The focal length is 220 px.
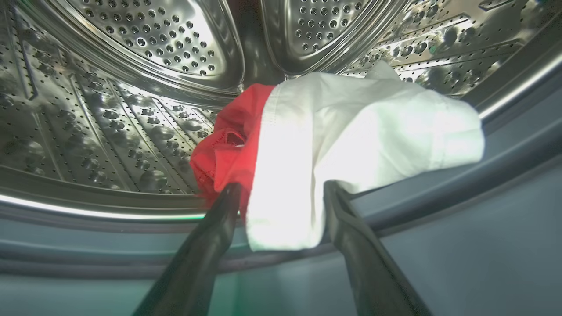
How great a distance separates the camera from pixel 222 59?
319 millimetres

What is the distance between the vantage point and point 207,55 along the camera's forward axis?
1.013 feet

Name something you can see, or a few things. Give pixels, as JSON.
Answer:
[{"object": "drum", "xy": [131, 132]}]
